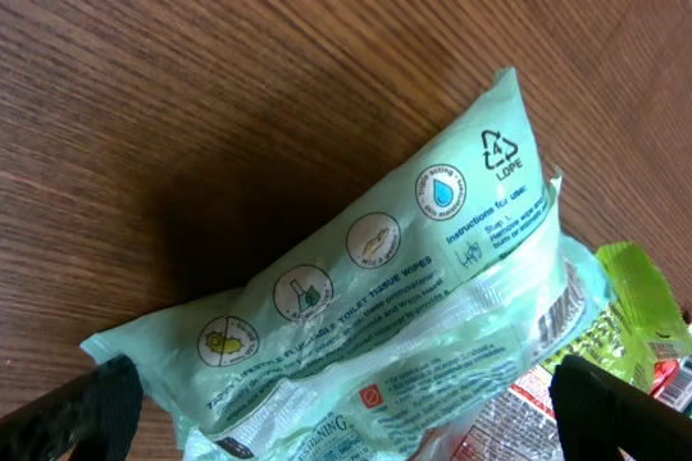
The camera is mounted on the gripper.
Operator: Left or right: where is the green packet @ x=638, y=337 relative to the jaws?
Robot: right
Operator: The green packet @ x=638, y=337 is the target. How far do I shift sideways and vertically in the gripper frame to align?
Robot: right by 0.138 m; down by 0.058 m
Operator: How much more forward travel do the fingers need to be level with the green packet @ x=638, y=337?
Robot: 0.082 m
